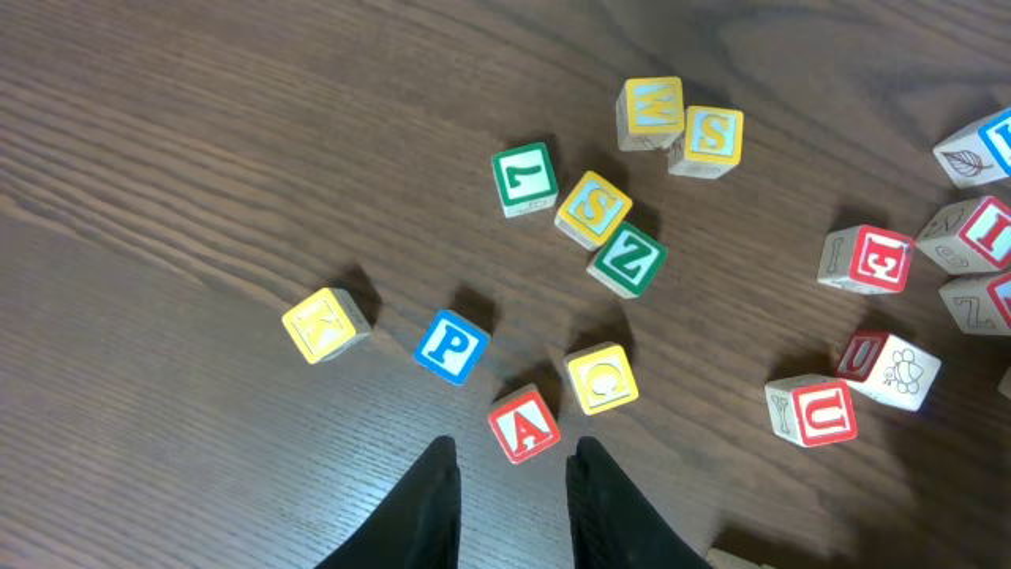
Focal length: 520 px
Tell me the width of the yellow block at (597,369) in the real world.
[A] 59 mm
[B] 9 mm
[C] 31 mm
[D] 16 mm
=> C
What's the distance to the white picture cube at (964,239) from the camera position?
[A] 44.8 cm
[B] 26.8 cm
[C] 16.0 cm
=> B
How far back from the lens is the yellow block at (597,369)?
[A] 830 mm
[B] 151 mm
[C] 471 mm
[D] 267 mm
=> D
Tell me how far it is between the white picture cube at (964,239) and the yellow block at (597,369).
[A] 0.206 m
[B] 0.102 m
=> A
